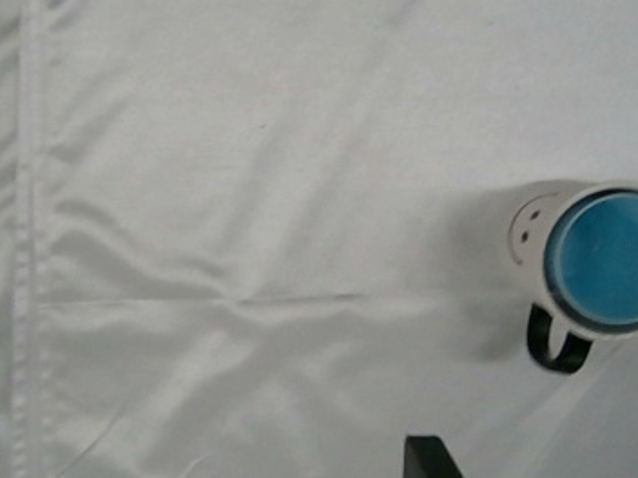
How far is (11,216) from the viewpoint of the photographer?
476mm

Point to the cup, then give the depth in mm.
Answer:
(622, 261), 428 mm

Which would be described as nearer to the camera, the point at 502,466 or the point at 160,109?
the point at 160,109

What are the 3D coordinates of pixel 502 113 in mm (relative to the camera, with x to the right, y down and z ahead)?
(126, -88, 497)

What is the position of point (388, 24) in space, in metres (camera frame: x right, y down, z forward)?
(0.047, -0.148, 0.481)

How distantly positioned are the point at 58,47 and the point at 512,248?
0.332 metres

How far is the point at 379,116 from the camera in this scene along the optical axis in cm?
48.9

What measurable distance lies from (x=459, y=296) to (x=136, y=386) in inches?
9.40

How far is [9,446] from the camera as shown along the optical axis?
0.498 meters

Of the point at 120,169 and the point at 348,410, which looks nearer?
the point at 120,169

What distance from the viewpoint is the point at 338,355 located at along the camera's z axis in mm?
511

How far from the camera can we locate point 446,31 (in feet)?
1.593

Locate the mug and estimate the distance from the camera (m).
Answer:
(531, 234), 0.442 m

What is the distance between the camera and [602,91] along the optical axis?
1.642 feet

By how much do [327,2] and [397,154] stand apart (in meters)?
0.115

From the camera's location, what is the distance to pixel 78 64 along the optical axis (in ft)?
1.528

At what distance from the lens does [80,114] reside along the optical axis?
470 millimetres

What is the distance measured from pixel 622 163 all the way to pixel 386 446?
0.259 m
